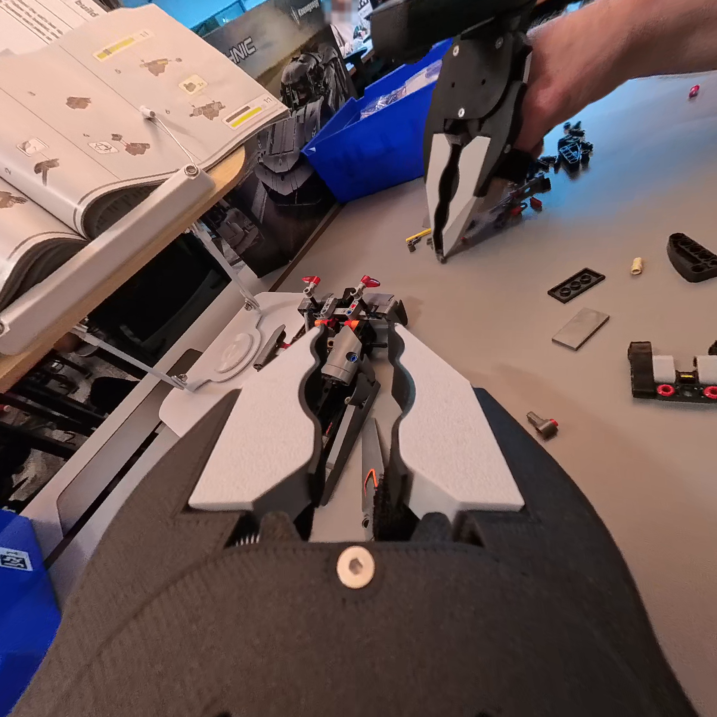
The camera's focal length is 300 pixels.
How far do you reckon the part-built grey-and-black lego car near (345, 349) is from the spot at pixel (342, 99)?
0.582 meters.
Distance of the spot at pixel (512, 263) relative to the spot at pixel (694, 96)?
0.240 meters.
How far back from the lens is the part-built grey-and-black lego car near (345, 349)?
0.229 meters.
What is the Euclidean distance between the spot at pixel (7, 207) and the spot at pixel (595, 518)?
0.371 meters.
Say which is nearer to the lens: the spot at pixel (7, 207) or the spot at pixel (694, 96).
The spot at pixel (7, 207).
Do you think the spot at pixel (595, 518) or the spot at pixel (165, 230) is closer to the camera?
The spot at pixel (595, 518).
